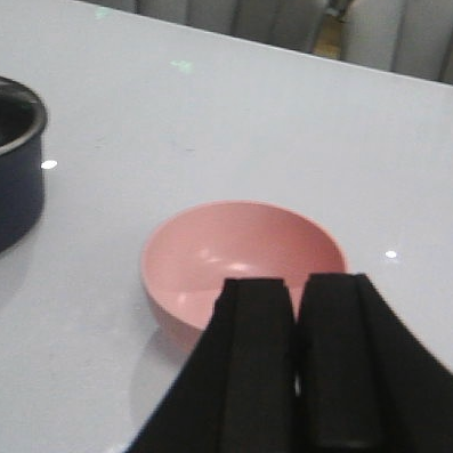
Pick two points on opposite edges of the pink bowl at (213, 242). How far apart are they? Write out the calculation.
Physical span ≈ 13.0 cm
Edges: (144, 281), (329, 236)
Apparent span = √((329 - 144)² + (281 - 236)²) = 190 px
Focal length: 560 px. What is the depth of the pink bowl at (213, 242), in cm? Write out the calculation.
Distance = focal length × physical span / apparent span = 560 × 13.0 / 190 = 38.3 cm
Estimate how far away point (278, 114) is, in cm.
70.8
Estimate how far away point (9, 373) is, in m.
0.34
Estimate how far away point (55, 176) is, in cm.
52.5
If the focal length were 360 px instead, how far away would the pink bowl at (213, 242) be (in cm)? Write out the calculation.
Distance = focal length × physical span / apparent span = 360 × 13.0 / 190 = 24.6 cm
